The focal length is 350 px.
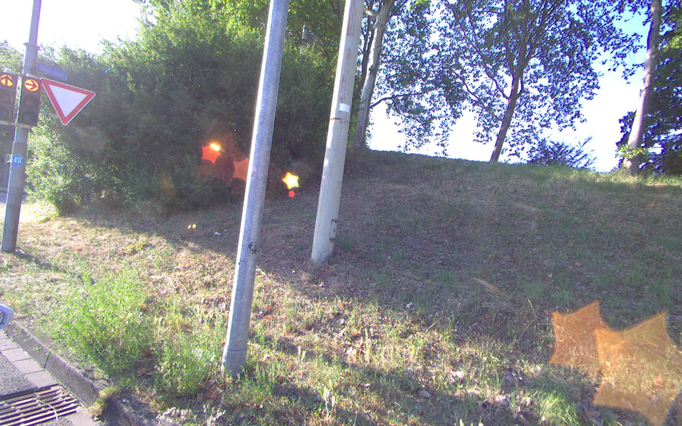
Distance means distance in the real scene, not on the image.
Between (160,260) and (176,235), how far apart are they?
1301mm

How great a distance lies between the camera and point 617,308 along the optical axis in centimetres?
423

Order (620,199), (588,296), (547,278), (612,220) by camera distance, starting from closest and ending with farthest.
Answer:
(588,296) → (547,278) → (612,220) → (620,199)

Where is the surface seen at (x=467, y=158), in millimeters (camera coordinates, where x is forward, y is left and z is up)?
(12716, -4541, 2243)

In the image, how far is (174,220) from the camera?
8.38m

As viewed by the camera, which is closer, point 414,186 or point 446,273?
point 446,273

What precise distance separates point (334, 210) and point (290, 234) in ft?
4.95

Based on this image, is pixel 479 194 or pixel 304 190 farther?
pixel 304 190

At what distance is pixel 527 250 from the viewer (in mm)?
6198

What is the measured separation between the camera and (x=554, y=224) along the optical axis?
23.5 ft

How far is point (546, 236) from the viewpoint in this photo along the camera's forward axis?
22.1 feet

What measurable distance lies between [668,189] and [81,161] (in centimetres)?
1454

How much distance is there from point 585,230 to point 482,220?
1.85 meters

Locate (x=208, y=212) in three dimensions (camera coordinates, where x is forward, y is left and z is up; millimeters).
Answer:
(8676, 3310, 241)

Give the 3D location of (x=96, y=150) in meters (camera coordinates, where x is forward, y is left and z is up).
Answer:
(9.06, 6.35, 1.79)

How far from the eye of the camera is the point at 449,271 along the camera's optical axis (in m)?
5.49

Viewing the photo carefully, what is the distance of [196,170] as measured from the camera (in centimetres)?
854

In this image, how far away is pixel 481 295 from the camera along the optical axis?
469 centimetres

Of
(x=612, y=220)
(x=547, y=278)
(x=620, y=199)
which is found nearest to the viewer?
(x=547, y=278)

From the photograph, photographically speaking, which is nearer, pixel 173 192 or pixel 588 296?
pixel 588 296

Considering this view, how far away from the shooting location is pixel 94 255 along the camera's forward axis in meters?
6.70

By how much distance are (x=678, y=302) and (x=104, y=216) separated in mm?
11870

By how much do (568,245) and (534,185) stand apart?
339 cm
